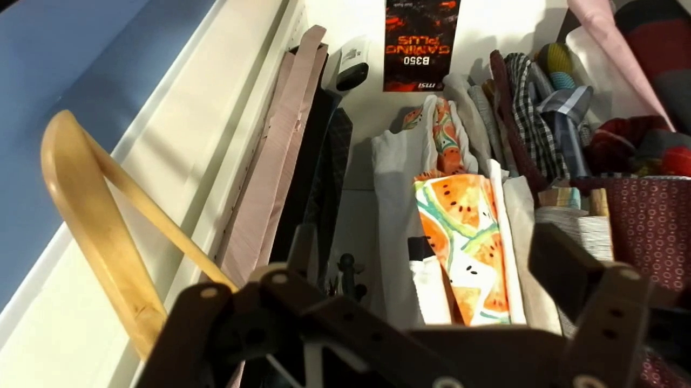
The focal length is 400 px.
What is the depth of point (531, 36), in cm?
76.0
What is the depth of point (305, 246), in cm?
13.8
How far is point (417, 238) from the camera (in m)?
0.405
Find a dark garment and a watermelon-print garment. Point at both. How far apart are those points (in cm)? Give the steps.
Dark garment: pixel (654, 20), depth ≈ 55.5 cm
Watermelon-print garment: pixel (456, 206), depth ≈ 41.6 cm
Difference in the image plane ≈ 40.6 cm
Depth difference = 55.5 − 41.6 = 13.9 cm
Total distance = √(difference in the image plane² + depth difference²) = √(40.6² + 13.9²) = 42.9 cm
